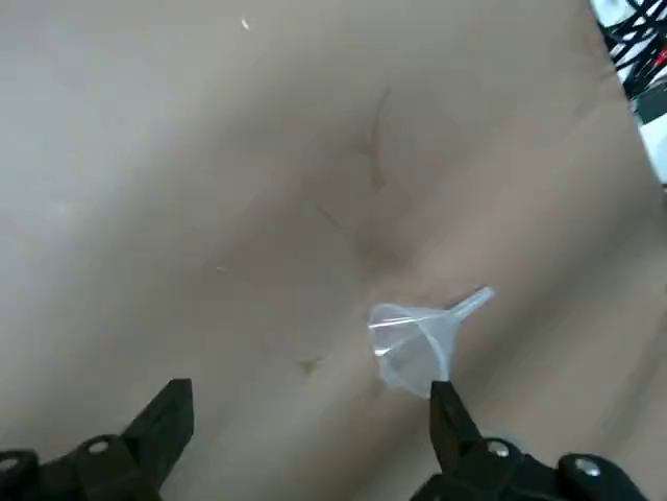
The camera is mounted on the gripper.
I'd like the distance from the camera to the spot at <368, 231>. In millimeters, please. It's roughly 347 mm from the lens.
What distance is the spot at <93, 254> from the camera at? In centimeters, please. The spot at <93, 254> sits about 28.4 cm away.
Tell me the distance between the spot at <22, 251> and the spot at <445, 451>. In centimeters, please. Roughly 29.3 cm in a straight line.
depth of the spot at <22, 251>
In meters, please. It's about 0.270 m away.
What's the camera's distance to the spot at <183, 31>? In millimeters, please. I'd estimate 261 mm.
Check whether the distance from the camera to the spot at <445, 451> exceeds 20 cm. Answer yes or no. no
